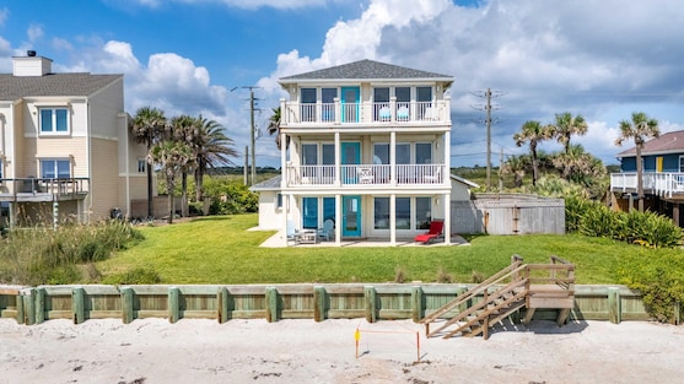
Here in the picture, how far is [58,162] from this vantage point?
90.9ft

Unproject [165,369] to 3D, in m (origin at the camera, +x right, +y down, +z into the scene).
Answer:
(-3.61, 3.64, 9.42)

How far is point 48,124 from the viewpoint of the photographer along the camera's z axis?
27682 mm

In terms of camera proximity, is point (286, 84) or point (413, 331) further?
point (286, 84)

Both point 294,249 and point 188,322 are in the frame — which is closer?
point 188,322

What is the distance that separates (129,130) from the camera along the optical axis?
31.0 metres

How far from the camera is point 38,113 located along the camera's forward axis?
27.5 metres

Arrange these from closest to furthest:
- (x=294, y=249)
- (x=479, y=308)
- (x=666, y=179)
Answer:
1. (x=479, y=308)
2. (x=294, y=249)
3. (x=666, y=179)

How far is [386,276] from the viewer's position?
14.3m

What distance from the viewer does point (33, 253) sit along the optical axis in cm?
1527

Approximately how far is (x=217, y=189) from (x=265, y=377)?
29.2 m

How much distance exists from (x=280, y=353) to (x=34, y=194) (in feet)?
71.3

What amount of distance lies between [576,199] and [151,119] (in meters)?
26.1

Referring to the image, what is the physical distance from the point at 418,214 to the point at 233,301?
12.5m

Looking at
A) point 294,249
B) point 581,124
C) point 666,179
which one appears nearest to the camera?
point 294,249

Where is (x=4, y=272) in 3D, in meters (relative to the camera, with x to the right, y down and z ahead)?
(-10.25, 2.46, 14.11)

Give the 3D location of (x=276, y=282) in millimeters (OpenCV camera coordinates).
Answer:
(-1963, 2753, 13857)

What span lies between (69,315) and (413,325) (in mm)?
9063

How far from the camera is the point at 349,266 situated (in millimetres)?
15690

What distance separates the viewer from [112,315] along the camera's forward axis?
40.1 feet

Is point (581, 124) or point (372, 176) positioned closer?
point (372, 176)

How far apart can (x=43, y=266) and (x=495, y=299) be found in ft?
45.1

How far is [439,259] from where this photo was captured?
656 inches
